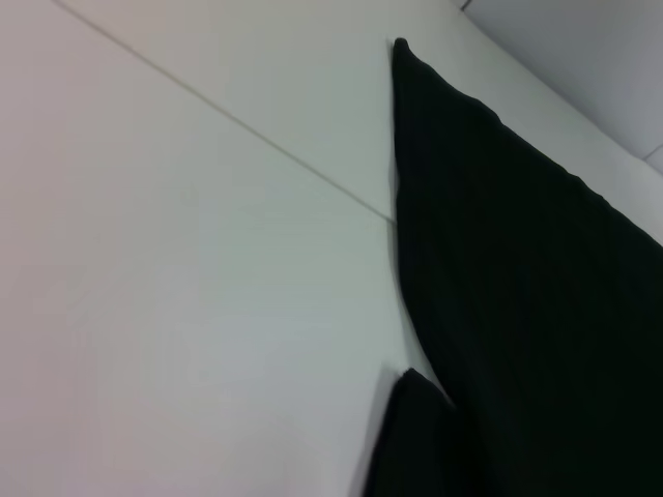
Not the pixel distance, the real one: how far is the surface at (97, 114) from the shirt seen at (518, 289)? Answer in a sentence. The 3D distance between the surface at (97, 114) and the shirt seen at (518, 289) comes to 11.1 inches.
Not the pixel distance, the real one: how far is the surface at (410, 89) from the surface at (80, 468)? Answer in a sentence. The 3D distance between the surface at (410, 89) and the surface at (80, 468) comes to 16.7 inches.
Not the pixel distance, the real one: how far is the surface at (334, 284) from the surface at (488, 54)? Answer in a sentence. The 3D distance between the surface at (334, 284) and the surface at (488, 54) comes to 23.7 inches.
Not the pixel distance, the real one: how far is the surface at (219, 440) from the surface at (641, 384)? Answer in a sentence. The 3D distance between the surface at (219, 440) and the surface at (641, 384) comes to 13.6 inches.
